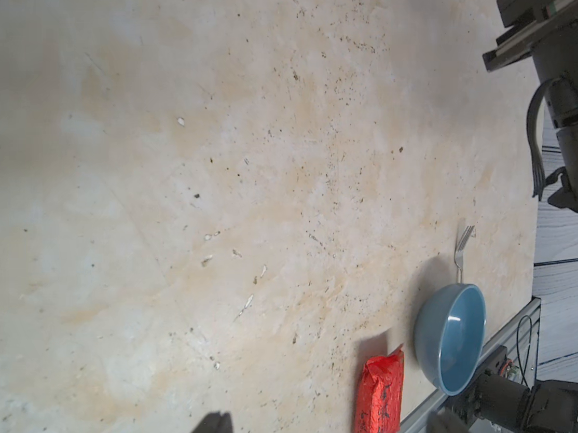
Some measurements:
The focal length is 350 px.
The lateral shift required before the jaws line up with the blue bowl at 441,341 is 12.2 cm to the right.
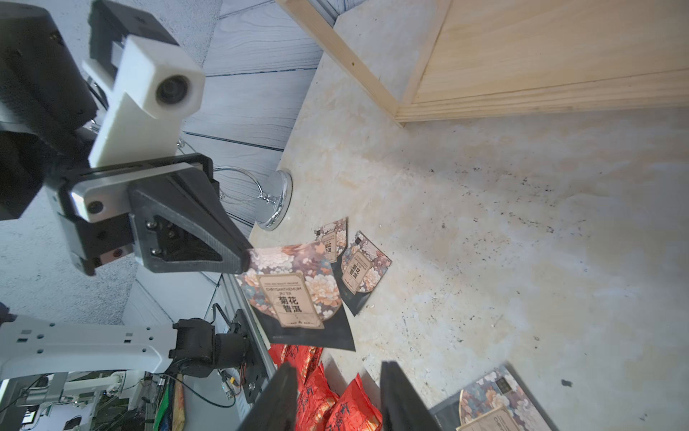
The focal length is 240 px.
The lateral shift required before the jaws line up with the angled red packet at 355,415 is 1.6 cm to the right.
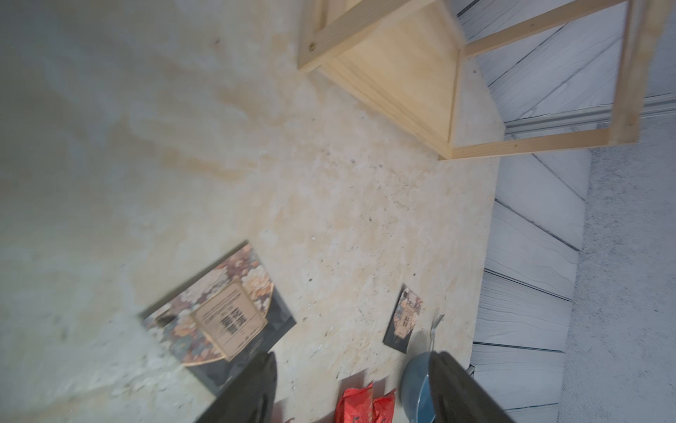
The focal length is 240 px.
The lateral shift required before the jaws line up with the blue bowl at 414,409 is 10.5 cm to the right.
